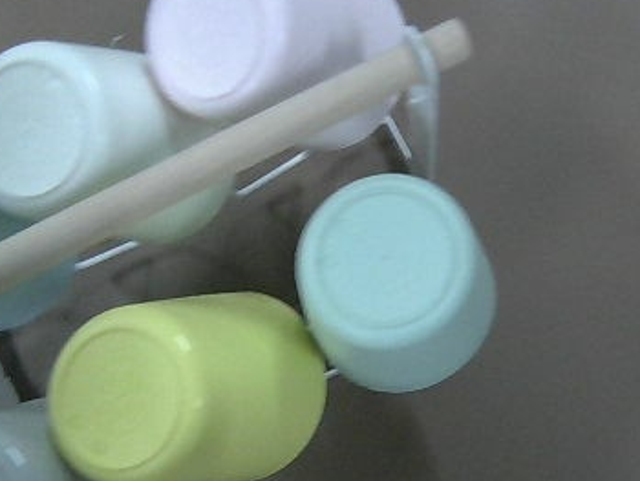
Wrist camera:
viewer distance to point <426, 211>: 0.262 m
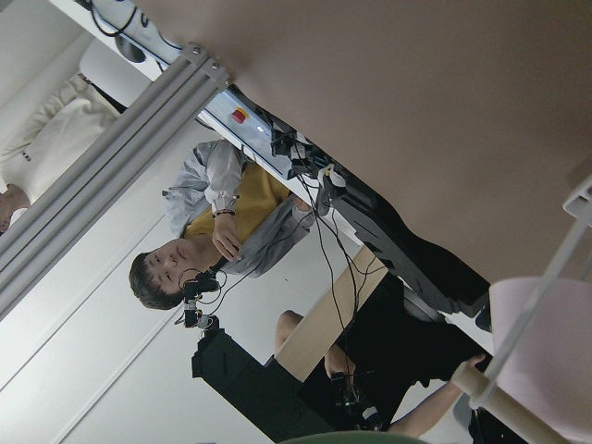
viewer distance to point <469, 196>: 0.422 m
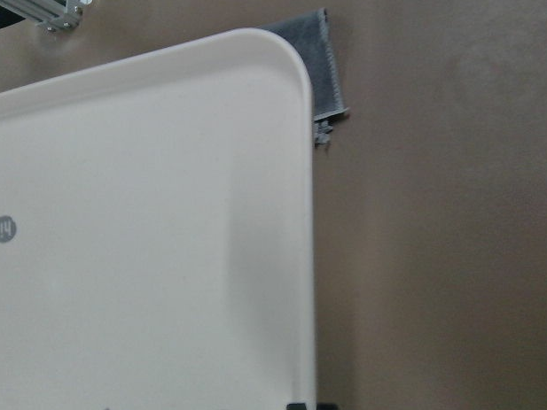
viewer distance to point <313, 37>: 0.384 m
